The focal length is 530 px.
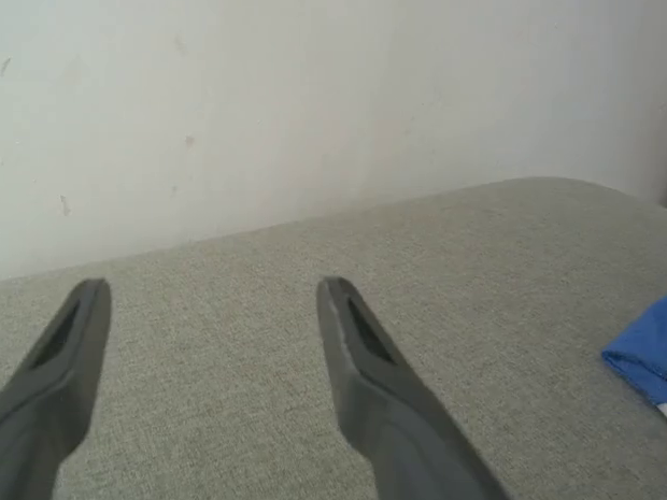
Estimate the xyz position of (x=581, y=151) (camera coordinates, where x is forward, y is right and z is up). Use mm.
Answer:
(826, 349, 143)

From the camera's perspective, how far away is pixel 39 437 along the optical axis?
0.067 meters

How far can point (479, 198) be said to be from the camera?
0.520m

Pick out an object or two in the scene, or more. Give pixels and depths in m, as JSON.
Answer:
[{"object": "white wall", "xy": [86, 37], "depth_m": 0.394}]

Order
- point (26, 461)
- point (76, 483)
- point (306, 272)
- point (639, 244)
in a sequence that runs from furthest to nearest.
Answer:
point (639, 244) > point (306, 272) > point (76, 483) > point (26, 461)

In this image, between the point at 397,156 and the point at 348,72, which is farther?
the point at 397,156

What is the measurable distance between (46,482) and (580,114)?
837mm

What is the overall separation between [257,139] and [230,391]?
327 mm

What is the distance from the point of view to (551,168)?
31.79 inches

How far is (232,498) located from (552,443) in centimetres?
14.2

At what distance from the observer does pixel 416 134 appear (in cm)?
64.1

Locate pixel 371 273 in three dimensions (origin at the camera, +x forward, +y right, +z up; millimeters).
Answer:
(370, 24, -16)

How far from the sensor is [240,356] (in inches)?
11.04

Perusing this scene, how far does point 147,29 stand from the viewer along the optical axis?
0.418 meters

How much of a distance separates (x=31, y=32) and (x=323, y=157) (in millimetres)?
313

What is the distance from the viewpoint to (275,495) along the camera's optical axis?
0.211 meters

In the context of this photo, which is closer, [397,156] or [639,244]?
[639,244]

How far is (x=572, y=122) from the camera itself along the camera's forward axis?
78.5cm
